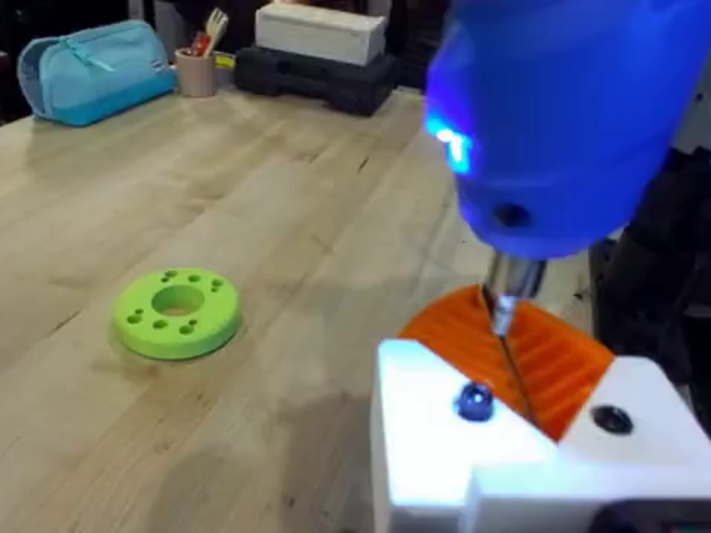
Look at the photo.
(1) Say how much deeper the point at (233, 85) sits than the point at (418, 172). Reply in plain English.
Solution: It's 19.9cm deeper.
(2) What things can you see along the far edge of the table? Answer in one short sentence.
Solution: There is a light-blue pouch, a small cup with utensils in it, and a white box on top of a black case.
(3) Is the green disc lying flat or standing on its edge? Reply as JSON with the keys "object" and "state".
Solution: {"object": "green disc", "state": "lying flat"}
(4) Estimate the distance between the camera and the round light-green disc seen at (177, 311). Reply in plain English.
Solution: About 41.3cm from the camera.
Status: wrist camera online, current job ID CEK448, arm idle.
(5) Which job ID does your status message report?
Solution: CEK448
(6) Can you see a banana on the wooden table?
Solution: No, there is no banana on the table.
